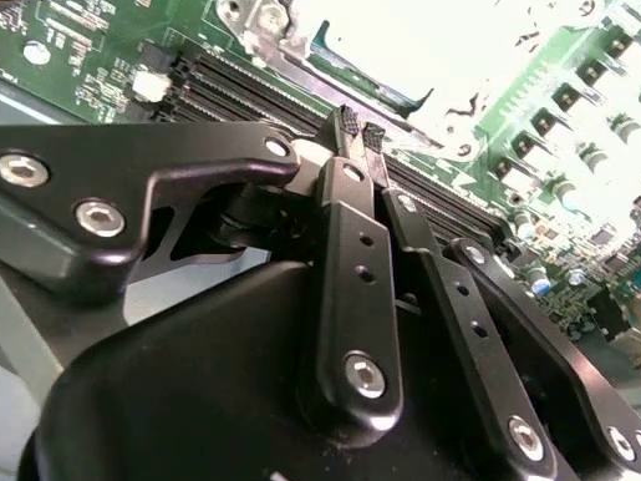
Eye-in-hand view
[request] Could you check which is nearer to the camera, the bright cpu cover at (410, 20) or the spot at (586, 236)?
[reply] The nearer one is the bright cpu cover at (410, 20).
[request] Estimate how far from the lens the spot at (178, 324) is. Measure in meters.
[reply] 0.071 m from the camera.
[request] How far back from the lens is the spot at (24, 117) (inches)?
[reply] Looks like 6.6 in.
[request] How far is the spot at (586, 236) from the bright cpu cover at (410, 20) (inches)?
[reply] About 4.7 in, straight-line.
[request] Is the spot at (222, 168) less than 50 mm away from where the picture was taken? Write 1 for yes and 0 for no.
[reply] 0
